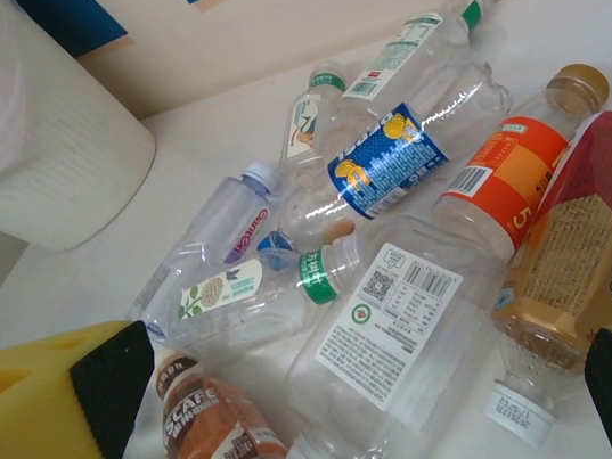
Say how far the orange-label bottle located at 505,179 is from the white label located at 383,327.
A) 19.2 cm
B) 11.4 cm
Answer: B)
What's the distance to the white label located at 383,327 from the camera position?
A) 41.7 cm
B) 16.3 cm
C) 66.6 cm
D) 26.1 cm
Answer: D)
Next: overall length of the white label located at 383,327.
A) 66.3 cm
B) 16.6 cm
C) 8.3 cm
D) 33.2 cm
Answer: C)
